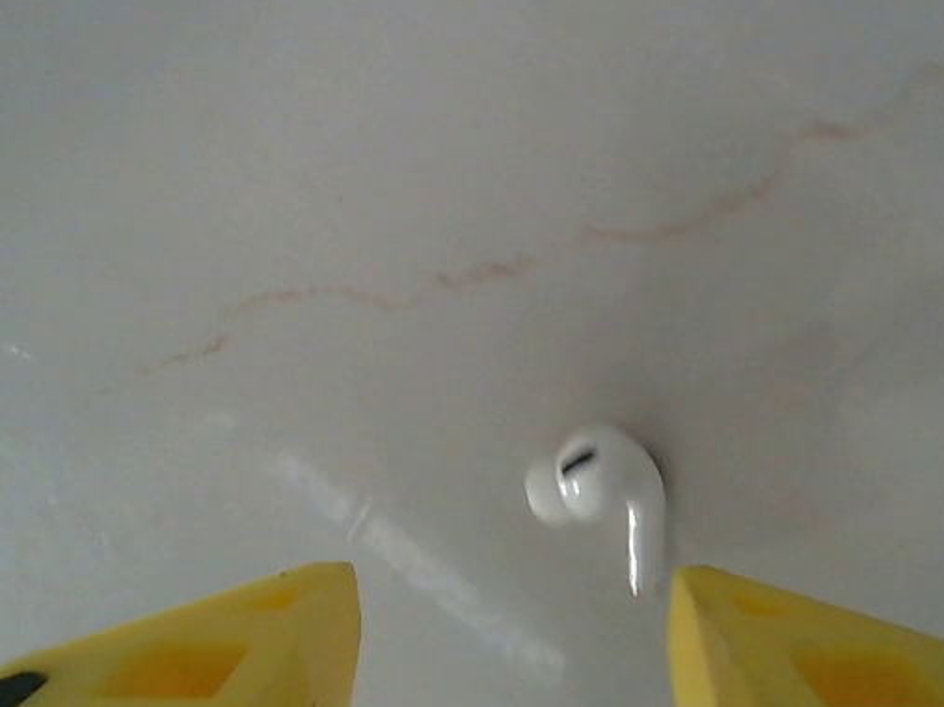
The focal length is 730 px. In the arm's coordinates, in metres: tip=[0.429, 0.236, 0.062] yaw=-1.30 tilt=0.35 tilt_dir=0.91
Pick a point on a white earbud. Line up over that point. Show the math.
White earbud: at (600, 467)
Where the gripper would land: (563, 475)
Gap right in the picture: about 0.007 m
Gap up in the picture: about 0.001 m
Picture right, in the arm's axes = (cos(yaw), sin(yaw)) = (cos(-1.30), sin(-1.30)) = (0.267, -0.964)
Picture up, in the arm's axes = (-sin(yaw), cos(yaw)) = (0.964, 0.267)
Move = gap right * picture right + gap up * picture up = 0.007 * (0.267, -0.964) + 0.001 * (0.964, 0.267) = (0.003, -0.006) m
New position = tip + move = (0.429, 0.236) + (0.003, -0.006) = (0.432, 0.230) m
Distance to move = sqrt(0.003^2 + (-0.006)^2) = 0.007 m
Already lined up (within 0.02 m)? 0.007 < 0.02, so yes
